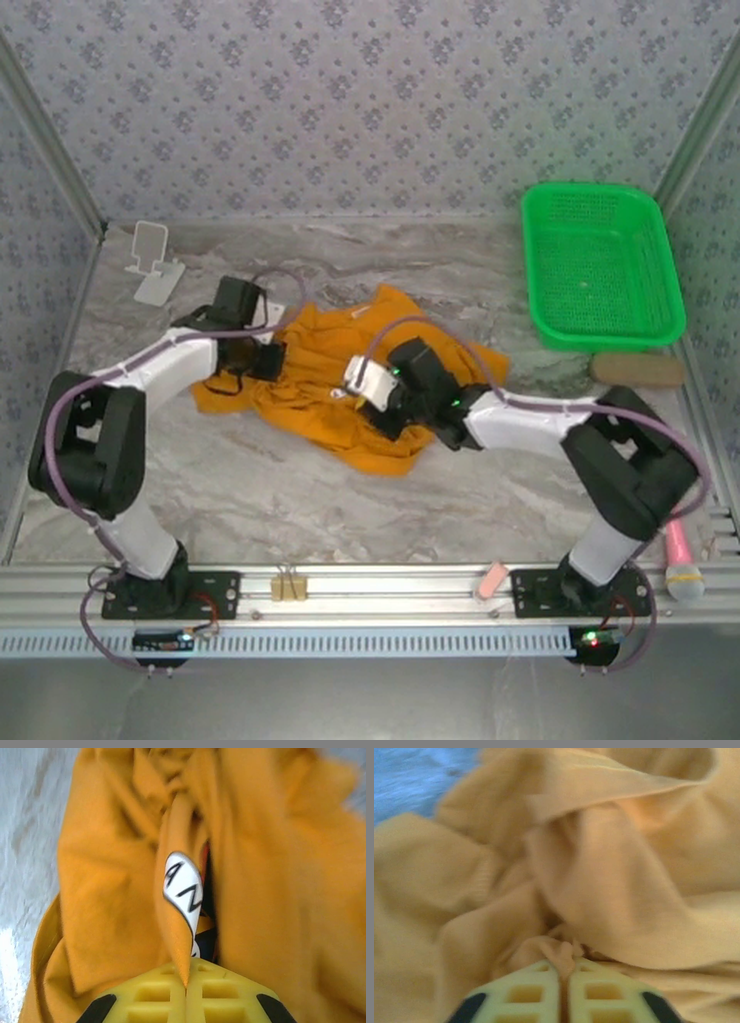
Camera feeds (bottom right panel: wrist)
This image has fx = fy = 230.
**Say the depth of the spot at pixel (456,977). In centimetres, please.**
11.5 cm

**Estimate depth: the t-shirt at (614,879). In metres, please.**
0.102 m

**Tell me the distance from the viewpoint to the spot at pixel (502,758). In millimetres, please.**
130 mm

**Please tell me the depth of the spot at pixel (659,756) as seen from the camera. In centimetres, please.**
13.8 cm

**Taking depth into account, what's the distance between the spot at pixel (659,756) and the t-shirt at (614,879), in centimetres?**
9.3 cm

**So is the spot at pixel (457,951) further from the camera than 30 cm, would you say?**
No

